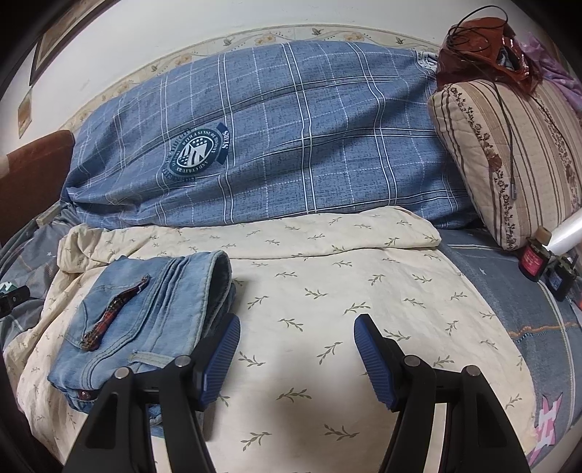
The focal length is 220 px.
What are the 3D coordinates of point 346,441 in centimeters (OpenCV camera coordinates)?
(3.8, 13.8, 12.1)

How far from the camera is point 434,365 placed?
0.160 metres

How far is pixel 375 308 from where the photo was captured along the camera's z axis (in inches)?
8.48

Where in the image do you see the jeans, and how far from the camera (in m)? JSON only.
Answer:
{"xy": [146, 320], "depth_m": 0.177}

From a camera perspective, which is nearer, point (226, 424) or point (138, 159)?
point (226, 424)

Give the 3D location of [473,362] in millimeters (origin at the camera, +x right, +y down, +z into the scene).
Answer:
(178, 105, 150)

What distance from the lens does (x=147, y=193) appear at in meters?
0.406

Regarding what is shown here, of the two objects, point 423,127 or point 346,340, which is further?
point 423,127

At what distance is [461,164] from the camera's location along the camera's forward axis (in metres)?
0.291

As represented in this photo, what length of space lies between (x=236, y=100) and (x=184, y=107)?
0.420 ft

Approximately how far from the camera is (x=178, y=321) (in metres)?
0.170

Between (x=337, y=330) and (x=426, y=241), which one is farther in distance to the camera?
(x=426, y=241)

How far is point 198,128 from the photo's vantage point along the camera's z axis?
40.2 centimetres

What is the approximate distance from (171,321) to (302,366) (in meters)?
0.124

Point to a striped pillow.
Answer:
[509,152]

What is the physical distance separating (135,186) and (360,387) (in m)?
0.533

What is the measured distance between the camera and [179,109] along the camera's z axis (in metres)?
0.381

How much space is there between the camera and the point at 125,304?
0.191m

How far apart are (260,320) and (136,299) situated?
5.54 inches
